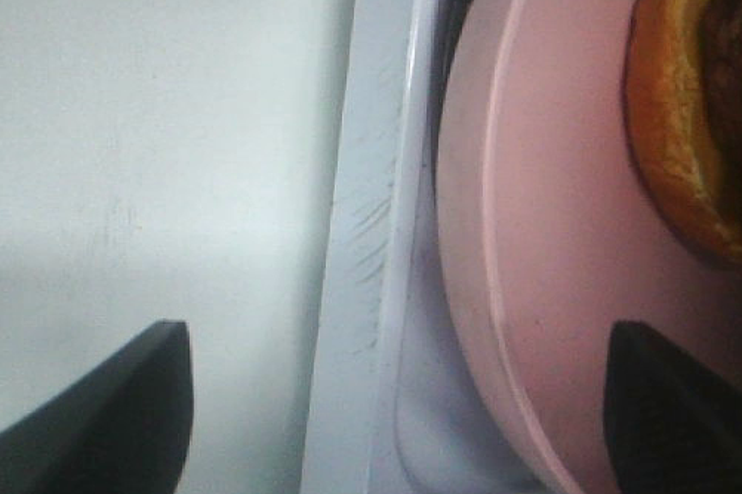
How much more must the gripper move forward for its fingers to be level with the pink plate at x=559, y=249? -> 90mm from the fingertips.
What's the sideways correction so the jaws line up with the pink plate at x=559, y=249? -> For the pink plate at x=559, y=249: 47mm right.
